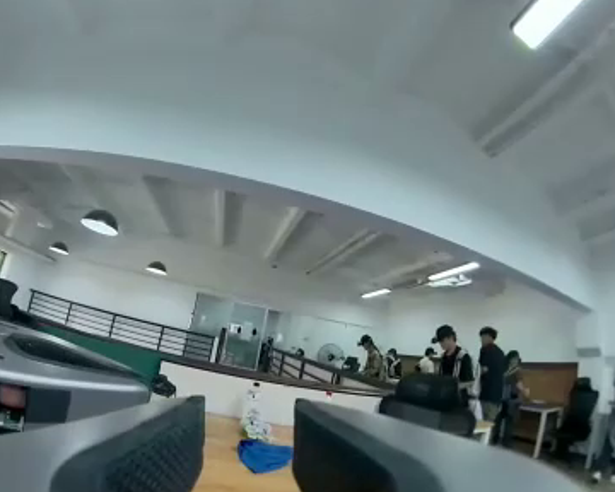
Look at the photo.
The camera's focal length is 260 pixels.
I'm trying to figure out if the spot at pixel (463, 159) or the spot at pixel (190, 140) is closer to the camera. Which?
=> The spot at pixel (190, 140)
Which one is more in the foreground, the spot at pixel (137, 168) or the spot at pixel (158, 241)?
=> The spot at pixel (137, 168)
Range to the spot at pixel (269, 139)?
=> 6.2 feet
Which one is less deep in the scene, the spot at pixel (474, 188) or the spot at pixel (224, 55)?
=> The spot at pixel (224, 55)
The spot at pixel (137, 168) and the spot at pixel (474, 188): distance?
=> 10.1 feet
